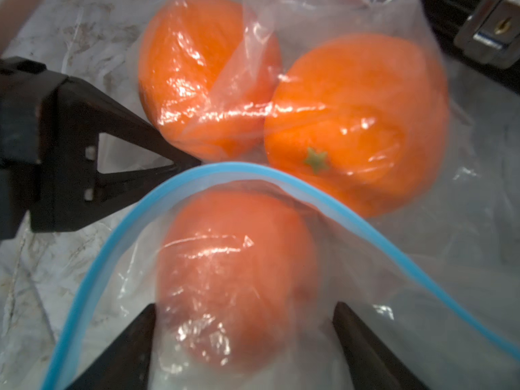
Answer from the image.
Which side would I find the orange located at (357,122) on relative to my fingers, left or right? Right.
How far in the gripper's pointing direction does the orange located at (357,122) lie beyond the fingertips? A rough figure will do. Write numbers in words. Three centimetres.
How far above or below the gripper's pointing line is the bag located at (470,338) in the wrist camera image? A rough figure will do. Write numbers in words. Down: two centimetres.
